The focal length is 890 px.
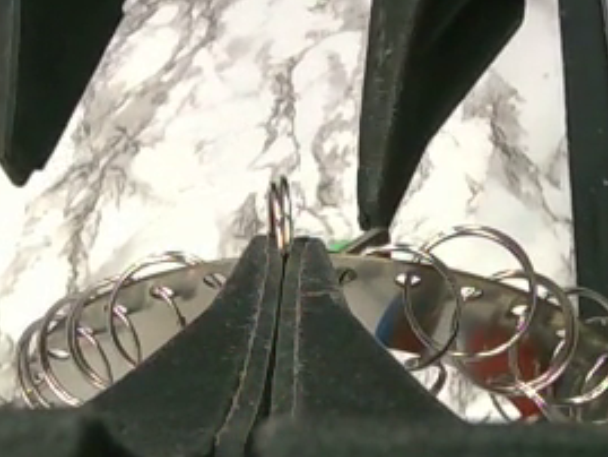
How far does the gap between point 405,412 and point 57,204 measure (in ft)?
1.895

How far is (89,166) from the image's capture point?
648 millimetres

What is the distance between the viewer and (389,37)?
180 millimetres

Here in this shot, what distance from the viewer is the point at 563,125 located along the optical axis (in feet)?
1.937

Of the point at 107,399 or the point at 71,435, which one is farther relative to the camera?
the point at 107,399

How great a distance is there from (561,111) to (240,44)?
26.4cm

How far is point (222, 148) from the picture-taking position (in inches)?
25.03

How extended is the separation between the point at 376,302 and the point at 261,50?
574 mm

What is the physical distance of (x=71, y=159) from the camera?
657 mm

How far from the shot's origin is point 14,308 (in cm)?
57.2

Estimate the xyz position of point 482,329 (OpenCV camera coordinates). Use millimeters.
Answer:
(31, 17, 156)

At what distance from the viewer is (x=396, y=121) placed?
183 millimetres

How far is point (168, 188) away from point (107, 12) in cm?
37.8

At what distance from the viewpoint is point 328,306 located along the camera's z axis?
110 millimetres

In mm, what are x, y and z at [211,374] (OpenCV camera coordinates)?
(-9, 14, 90)

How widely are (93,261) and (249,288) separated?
0.486 metres

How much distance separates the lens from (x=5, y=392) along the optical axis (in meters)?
0.531

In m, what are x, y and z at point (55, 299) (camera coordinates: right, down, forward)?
(-0.157, 0.044, 0.570)

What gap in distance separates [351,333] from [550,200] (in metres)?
0.475
